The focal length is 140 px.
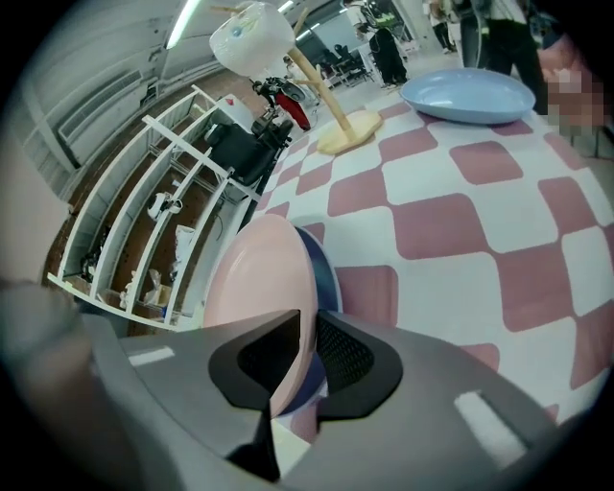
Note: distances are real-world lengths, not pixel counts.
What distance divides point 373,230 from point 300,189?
7.22 inches

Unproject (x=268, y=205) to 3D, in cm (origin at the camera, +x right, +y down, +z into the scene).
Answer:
(-9.6, -8.7, 34.5)

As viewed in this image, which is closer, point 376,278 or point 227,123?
point 376,278

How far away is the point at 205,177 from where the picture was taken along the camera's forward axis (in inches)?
77.09

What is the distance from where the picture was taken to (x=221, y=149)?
152.1 centimetres

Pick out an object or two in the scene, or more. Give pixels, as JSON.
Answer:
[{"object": "darker blue plate", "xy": [323, 273]}]

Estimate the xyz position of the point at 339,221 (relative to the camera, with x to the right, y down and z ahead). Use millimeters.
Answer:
(43, -27, 190)

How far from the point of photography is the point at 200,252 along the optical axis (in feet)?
6.35

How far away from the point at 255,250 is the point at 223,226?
2.39m

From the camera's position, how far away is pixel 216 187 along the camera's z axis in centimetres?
209.3

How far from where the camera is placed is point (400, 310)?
10.4 cm

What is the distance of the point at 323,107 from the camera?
8.479 ft

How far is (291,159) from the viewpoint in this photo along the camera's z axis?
38.9 centimetres

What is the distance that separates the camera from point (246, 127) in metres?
1.91

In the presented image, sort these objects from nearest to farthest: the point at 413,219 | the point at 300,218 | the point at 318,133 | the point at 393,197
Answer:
the point at 413,219 < the point at 393,197 < the point at 300,218 < the point at 318,133

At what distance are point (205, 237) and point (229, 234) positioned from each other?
1.881ft

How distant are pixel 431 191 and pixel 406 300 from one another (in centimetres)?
11.9

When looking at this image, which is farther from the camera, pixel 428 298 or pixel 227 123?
pixel 227 123
